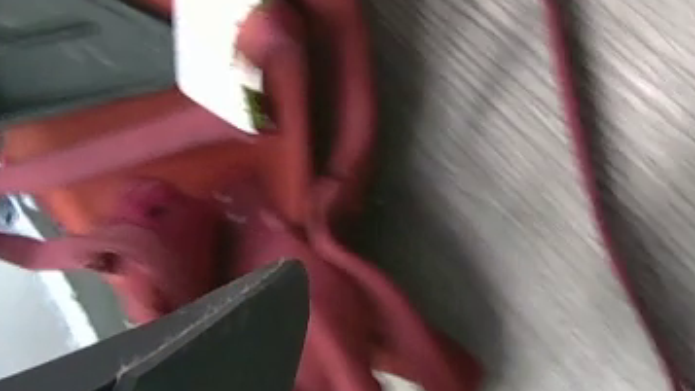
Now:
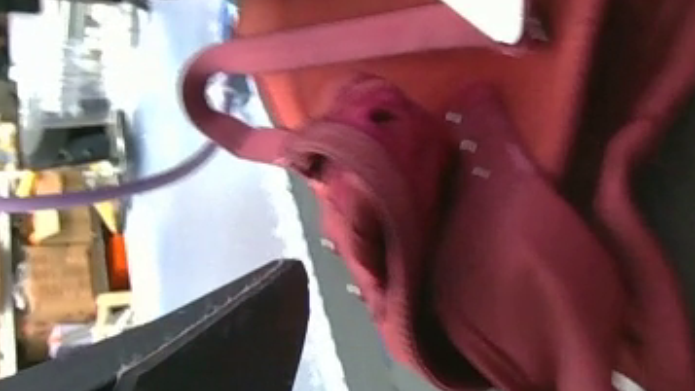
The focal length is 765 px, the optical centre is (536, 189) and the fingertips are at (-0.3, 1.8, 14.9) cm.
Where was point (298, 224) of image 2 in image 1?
[91, 327]
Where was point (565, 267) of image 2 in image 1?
[318, 297]
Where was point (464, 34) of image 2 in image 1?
[219, 128]
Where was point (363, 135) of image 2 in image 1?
[144, 229]
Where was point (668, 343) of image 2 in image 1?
[408, 335]
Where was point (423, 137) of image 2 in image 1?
[194, 221]
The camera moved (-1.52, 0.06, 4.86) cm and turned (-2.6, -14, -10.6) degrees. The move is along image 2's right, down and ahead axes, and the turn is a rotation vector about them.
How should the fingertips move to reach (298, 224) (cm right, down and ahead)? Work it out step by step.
In image 1: (91, 327)
Lens distortion: small
Corrected for the turn = (91, 327) rotated by (2.6, 14, 10.6) degrees = (302, 220)
Shift in x = 302 - 298 = 4 px, too small to triangulate
Depth: about 37.7 cm
Right of the camera = (x - centre x) * depth / focal length = (298 - 536) * 37.7 / 765 = -11.7 cm
Down from the camera = (y - centre y) * depth / focal length = (224 - 189) * 37.7 / 765 = 1.7 cm
Offset = (right, down, depth) - fingertips = (-11.7, 1.7, 37.7) - (-0.3, 1.8, 14.9) = (-11.4, -0.1, 22.8) cm
Is that point where the fingertips would close? no
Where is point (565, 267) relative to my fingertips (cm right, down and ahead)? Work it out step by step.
In image 1: (318, 297)
Lens distortion: small
Corrected for the turn = (318, 297) rotated by (2.6, 14, 10.6) degrees = (498, 235)
Shift in x = 498 - 565 = -67 px
Pixels from centre = 498 - 536 = -38 px
Depth = (focal length * move right - pixels from centre * move ahead) / shift = (765 * (-1.52) - (-38) * 4.86) / (-67) = (-1162.8 - (-184.68)) / (-67) = -978.12 / (-67) = 14.6 cm
Right of the camera = (x - centre x) * depth / focal length = (565 - 536) * 14.6 / 765 = 0.6 cm
Down from the camera = (y - centre y) * depth / focal length = (267 - 189) * 14.6 / 765 = 1.5 cm
Offset = (right, down, depth) - fingertips = (0.6, 1.5, 14.6) - (-0.3, 1.8, 14.9) = (0.9, -0.3, -0.3) cm
Is that point where the fingertips would close? yes
